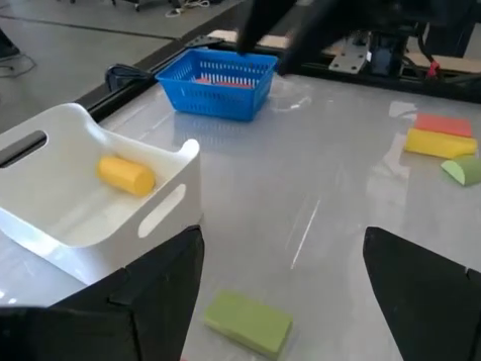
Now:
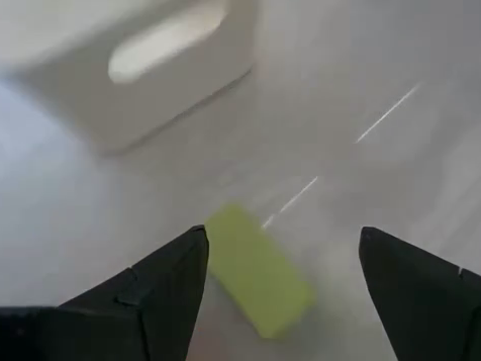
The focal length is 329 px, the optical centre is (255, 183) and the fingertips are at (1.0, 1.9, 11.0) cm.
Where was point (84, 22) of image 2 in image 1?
[127, 212]
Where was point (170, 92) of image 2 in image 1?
[163, 240]
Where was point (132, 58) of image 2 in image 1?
[146, 224]
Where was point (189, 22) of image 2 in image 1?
[169, 199]
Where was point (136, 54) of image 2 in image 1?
[148, 222]
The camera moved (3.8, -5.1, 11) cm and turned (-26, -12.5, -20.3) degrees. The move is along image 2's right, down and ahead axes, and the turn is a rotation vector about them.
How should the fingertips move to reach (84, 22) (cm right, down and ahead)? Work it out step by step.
Match in image 1: (127, 212)
Lens distortion: small
Without the rotation = (127, 212) rotated by (26, 12.5, 20.3) degrees = (221, 26)
Parallax in x = 221 - 84 = 137 px
Pixels from centre = 221 - 255 = -34 px
Depth = (focal length * move right - pixels from centre * move ahead) / parallax = (329 * 3.8 - (-34) * 11) / 137 = (1250.2 - (-374)) / 137 = 1624.2 / 137 = 11.9 cm
Right of the camera = (x - centre x) * depth / focal length = (84 - 255) * 11.9 / 329 = -6.2 cm
Down from the camera = (y - centre y) * depth / focal length = (22 - 183) * 11.9 / 329 = -5.8 cm
From the fingertips = (right, down, depth) - fingertips = (-6.2, -5.8, 11.9) - (1.0, 1.9, 11.0) = (-7.2, -7.7, 0.9) cm
Between the fingers? no
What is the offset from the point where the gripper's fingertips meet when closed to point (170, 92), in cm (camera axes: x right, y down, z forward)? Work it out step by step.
Match in image 1: (163, 240)
Lens distortion: small
Without the rotation = (163, 240) rotated by (26, 12.5, 20.3) degrees = (247, 67)
Parallax in x = 247 - 170 = 77 px
Pixels from centre = 247 - 255 = -8 px
Depth = (focal length * move right - pixels from centre * move ahead) / parallax = (329 * 3.8 - (-8) * 11) / 77 = (1250.2 - (-88)) / 77 = 1338.2 / 77 = 17.4 cm
Right of the camera = (x - centre x) * depth / focal length = (170 - 255) * 17.4 / 329 = -4.5 cm
Down from the camera = (y - centre y) * depth / focal length = (92 - 183) * 17.4 / 329 = -4.8 cm
From the fingertips = (right, down, depth) - fingertips = (-4.5, -4.8, 17.4) - (1.0, 1.9, 11.0) = (-5.5, -6.7, 6.4) cm
Between the fingers? no
